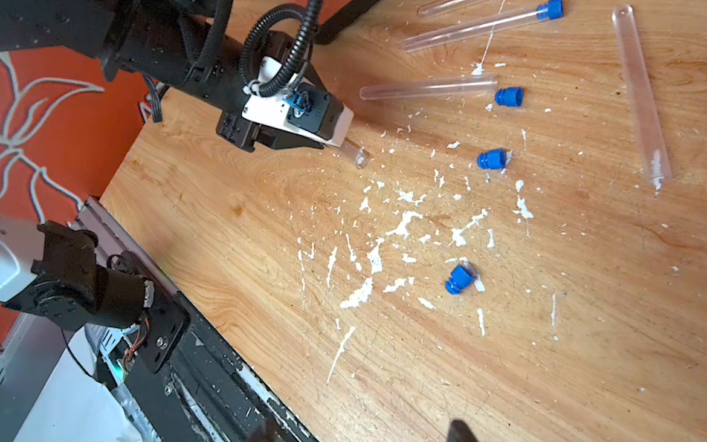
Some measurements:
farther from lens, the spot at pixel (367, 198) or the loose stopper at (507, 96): The spot at pixel (367, 198)
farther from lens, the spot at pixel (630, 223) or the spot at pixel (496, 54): The spot at pixel (496, 54)
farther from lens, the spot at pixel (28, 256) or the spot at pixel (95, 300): The spot at pixel (95, 300)
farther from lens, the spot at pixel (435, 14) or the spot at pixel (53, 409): The spot at pixel (53, 409)
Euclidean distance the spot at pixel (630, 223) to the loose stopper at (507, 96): 13.6 cm
